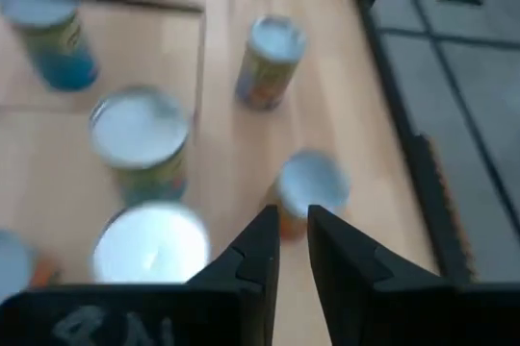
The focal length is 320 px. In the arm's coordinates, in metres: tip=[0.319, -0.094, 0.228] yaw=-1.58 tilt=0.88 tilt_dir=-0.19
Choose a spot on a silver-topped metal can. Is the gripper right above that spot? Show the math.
Silver-topped metal can: at (138, 120)
Spot straight below the gripper: (224, 303)
Error right in the picture ~ -0.084 m
Error up in the picture ~ 0.105 m
Picture right, in the arm's axes = (cos(yaw), sin(yaw)) = (cos(-1.58), sin(-1.58)) = (-0.009, -1.000)
Picture up, in the arm's axes = (-sin(yaw), cos(yaw)) = (1.000, -0.009)
Move = error right * picture right + error up * picture up = -0.084 * (-0.009, -1.000) + 0.105 * (1.000, -0.009) = (0.106, 0.083) m
Goal = tip + move = (0.319, -0.094) + (0.106, 0.083) = (0.425, -0.011) m
Distance to move = sqrt(0.106**2 + 0.083**2) = 0.135 m
Lined up (within 0.02 m)? 0.135 >= 0.02, so no
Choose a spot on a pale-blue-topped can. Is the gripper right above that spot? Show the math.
Pale-blue-topped can: at (44, 19)
Spot straight below the gripper: (224, 303)
Error right in the picture ~ -0.198 m
Error up in the picture ~ 0.235 m
Picture right, in the arm's axes = (cos(yaw), sin(yaw)) = (cos(-1.58), sin(-1.58)) = (-0.009, -1.000)
Picture up, in the arm's axes = (-sin(yaw), cos(yaw)) = (1.000, -0.009)
Move = error right * picture right + error up * picture up = -0.198 * (-0.009, -1.000) + 0.235 * (1.000, -0.009) = (0.237, 0.196) m
Goal = tip + move = (0.319, -0.094) + (0.237, 0.196) = (0.556, 0.102) m
Distance to move = sqrt(0.237**2 + 0.196**2) = 0.308 m
Lined up (within 0.02 m)? 0.308 >= 0.02, so no
